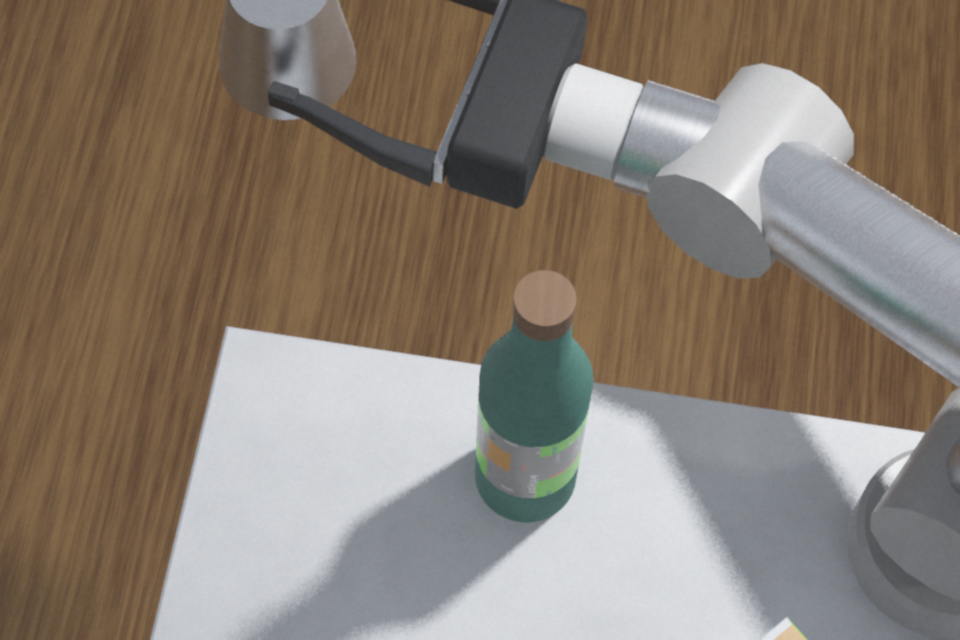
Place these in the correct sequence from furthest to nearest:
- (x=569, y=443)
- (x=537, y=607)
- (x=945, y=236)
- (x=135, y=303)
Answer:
(x=135, y=303)
(x=537, y=607)
(x=569, y=443)
(x=945, y=236)

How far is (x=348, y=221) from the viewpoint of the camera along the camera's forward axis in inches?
86.94

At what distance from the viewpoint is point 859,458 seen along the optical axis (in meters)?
1.134

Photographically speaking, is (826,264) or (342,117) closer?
(826,264)

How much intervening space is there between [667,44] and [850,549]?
131.3 centimetres

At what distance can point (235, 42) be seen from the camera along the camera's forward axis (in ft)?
3.549

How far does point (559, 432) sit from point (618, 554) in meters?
0.138

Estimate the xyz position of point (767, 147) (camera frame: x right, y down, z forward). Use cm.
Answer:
(15.5, -9.3, 103.2)

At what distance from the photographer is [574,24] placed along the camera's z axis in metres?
1.079

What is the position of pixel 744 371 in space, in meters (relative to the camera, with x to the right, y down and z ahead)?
(0.295, 0.058, 2.134)

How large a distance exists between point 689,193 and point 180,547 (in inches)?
13.98

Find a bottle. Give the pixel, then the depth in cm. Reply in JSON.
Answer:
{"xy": [533, 404], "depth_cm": 97.5}

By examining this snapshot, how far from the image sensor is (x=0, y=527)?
80.18 inches

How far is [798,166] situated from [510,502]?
0.821 ft

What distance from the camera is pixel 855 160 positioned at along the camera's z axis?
225.7 centimetres

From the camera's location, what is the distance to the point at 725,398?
211.9 centimetres

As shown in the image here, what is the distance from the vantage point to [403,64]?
230.5 centimetres

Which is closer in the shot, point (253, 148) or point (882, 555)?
point (882, 555)
